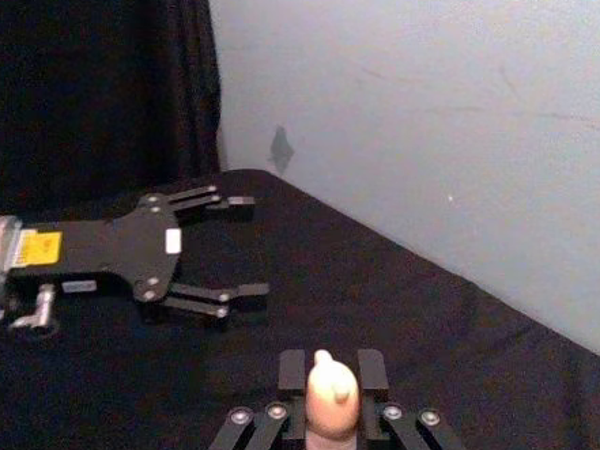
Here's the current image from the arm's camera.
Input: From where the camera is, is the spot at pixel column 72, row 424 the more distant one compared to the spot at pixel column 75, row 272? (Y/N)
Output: Y
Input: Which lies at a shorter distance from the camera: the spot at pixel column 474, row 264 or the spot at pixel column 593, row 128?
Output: spot at pixel column 593, row 128
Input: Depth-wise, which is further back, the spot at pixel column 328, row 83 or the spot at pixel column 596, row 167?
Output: spot at pixel column 328, row 83
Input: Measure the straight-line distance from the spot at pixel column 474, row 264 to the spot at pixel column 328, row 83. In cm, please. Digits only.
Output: 27.9
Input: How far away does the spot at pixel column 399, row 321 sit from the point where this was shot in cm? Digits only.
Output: 47.0
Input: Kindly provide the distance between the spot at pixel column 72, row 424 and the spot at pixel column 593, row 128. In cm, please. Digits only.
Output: 42.2
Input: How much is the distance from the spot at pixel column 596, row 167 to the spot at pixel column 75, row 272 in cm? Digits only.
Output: 36.2
